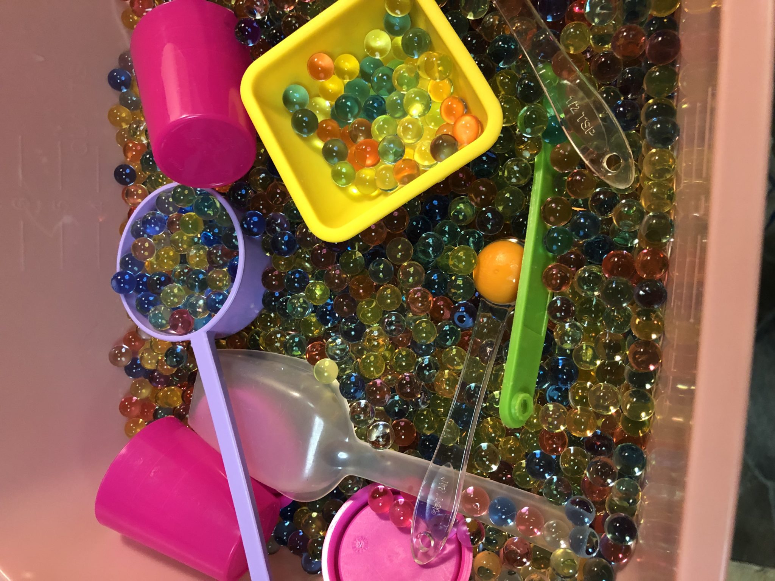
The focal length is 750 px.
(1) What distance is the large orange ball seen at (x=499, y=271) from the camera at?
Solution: 28.2 centimeters, roughly.
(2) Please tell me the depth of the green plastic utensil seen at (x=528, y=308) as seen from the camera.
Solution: About 27.3 centimeters from the camera.
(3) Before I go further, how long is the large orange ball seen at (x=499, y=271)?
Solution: Somewhere around 2.4 centimeters.
